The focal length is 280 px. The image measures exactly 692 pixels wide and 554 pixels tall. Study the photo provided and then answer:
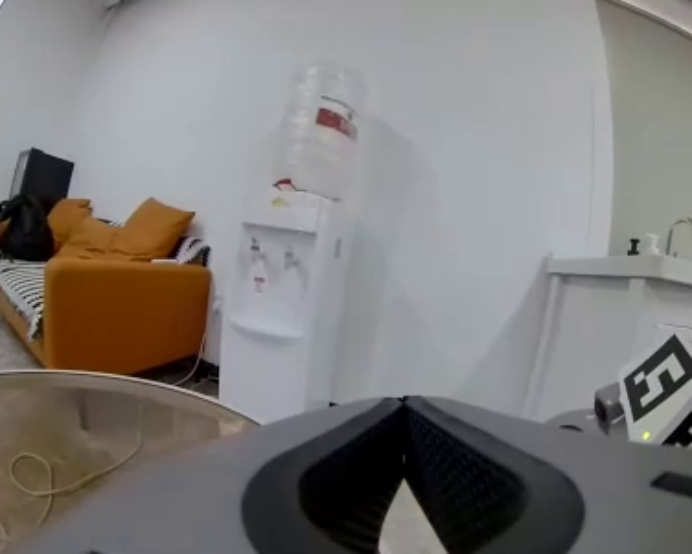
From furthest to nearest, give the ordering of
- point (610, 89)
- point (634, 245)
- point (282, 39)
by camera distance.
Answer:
point (282, 39) → point (610, 89) → point (634, 245)

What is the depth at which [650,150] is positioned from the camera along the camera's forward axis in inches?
29.08

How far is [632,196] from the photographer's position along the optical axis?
786 millimetres

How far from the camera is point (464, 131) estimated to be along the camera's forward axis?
924 millimetres

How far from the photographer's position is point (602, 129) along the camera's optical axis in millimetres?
741

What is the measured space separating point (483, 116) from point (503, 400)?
112.0 cm

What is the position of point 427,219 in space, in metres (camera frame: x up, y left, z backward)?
(0.211, -0.299, -0.975)

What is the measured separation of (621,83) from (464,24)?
0.87 meters

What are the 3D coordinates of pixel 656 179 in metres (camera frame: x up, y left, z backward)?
(0.433, -1.399, -0.740)

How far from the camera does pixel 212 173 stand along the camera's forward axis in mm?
1274

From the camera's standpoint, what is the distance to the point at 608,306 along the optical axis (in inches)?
19.79

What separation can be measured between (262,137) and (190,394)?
3.734ft

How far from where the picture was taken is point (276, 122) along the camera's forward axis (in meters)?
1.16

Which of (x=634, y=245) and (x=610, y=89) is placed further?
(x=610, y=89)

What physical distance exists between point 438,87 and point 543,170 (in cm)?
55.0

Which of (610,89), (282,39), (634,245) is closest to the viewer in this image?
(634,245)

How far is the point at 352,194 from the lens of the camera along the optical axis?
105.7 centimetres

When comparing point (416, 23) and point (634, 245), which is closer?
point (634, 245)

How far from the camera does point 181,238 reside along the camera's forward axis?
49.98 inches

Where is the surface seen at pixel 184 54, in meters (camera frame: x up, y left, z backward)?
(1.378, 1.104, -1.397)

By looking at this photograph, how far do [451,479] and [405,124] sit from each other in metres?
1.16

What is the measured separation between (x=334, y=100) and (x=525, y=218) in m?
0.80

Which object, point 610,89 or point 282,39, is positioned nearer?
point 610,89
